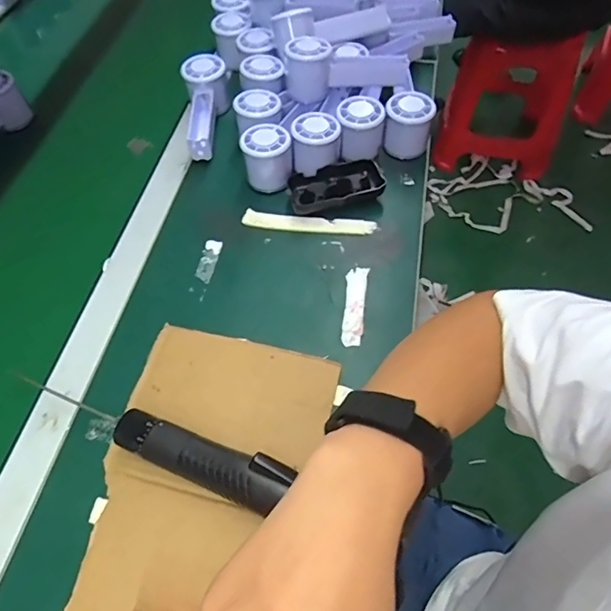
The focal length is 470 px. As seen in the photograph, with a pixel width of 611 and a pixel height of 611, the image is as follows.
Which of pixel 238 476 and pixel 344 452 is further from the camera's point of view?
pixel 238 476

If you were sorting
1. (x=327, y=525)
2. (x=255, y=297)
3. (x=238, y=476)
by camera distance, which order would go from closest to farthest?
(x=327, y=525), (x=238, y=476), (x=255, y=297)

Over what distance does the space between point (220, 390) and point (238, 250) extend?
16.8 cm

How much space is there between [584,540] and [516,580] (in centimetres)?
9.2

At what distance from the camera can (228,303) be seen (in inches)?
19.48

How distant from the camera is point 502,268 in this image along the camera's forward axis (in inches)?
58.53

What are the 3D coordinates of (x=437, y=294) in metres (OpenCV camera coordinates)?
(0.378, -0.032, 1.337)

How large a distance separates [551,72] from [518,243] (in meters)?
0.49

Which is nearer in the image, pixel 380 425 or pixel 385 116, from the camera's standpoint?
pixel 380 425

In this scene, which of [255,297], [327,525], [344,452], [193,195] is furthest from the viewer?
[193,195]

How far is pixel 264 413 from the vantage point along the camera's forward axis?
0.41 m

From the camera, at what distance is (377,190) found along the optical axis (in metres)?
0.53

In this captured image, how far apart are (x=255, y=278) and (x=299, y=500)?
1.020 ft

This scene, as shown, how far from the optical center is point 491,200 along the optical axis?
1.51 m

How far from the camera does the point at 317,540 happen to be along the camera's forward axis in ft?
0.72

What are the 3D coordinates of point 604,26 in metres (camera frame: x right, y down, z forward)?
(0.859, -0.804, 1.346)

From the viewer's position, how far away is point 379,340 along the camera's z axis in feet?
1.51

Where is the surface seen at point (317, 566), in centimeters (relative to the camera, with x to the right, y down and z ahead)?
(0.5, 11.8, 21.1)

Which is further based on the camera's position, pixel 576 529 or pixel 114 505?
pixel 114 505

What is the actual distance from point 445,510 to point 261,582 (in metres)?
0.41

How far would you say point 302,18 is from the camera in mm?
585

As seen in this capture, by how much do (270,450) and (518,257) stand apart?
1.32m

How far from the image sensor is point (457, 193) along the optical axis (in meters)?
1.52
